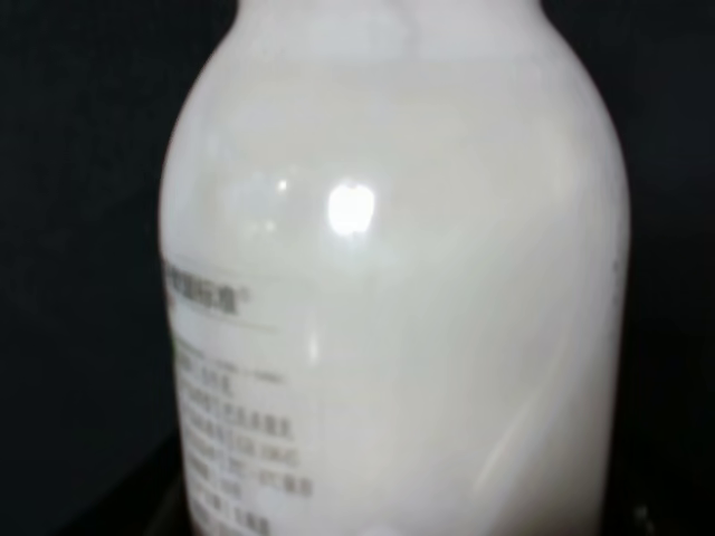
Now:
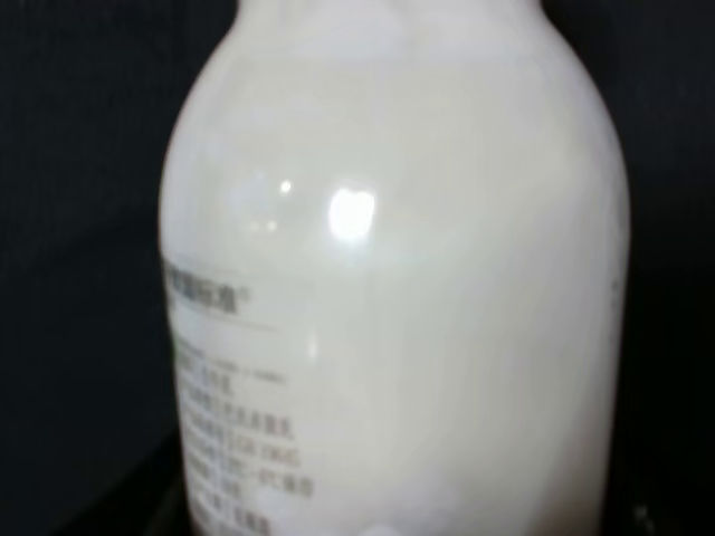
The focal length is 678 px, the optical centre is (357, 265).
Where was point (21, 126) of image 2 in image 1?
[86, 112]
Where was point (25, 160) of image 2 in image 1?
[89, 137]
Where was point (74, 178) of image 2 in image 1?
[126, 150]
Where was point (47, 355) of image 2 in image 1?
[106, 288]
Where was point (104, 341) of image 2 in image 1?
[150, 276]
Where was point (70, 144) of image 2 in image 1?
[124, 124]
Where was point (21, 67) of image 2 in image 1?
[86, 66]
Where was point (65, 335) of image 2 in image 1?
[120, 272]
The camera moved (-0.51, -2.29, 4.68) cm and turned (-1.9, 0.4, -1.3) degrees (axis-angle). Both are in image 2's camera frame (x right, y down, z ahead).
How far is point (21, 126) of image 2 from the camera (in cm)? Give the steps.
Match in image 1: (86, 112)
Lens distortion: small
Without the rotation = (86, 112) rotated by (1.9, -0.4, 1.3) degrees = (82, 81)
Parallax in x = 82 - 21 = 61 px
Pixels from centre = 82 - 357 = -275 px
Depth = (focal length * move right - pixels from centre * move ahead) / parallax = (678 * (-0.51) - (-275) * 4.68) / 61 = (-345.78 - (-1287)) / 61 = 941.22 / 61 = 15.4 cm
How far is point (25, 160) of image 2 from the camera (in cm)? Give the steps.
Match in image 1: (89, 137)
Lens distortion: small
Without the rotation = (89, 137) rotated by (1.9, -0.4, 1.3) degrees = (85, 107)
Parallax in x = 85 - 25 = 60 px
Pixels from centre = 85 - 357 = -272 px
Depth = (focal length * move right - pixels from centre * move ahead) / parallax = (678 * (-0.51) - (-272) * 4.68) / 60 = (-345.78 - (-1272.96)) / 60 = 927.18 / 60 = 15.5 cm
